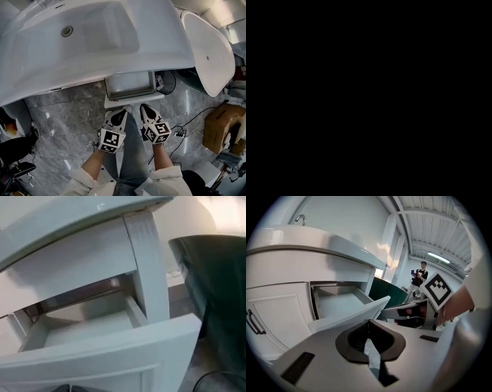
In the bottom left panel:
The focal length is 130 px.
* **depth to the spot at pixel (57, 227):** 16cm
* **3D dist the spot at pixel (6, 259) to the spot at pixel (37, 318):** 20cm
* **estimated depth of the spot at pixel (135, 268):** 24cm
* **range to the spot at pixel (119, 290):** 36cm
* **the spot at pixel (65, 239) depth:** 20cm
* **camera range to the spot at pixel (37, 318):** 30cm
* **the spot at pixel (116, 330) camera depth:** 29cm
* **the spot at pixel (6, 259) depth estimate:** 16cm
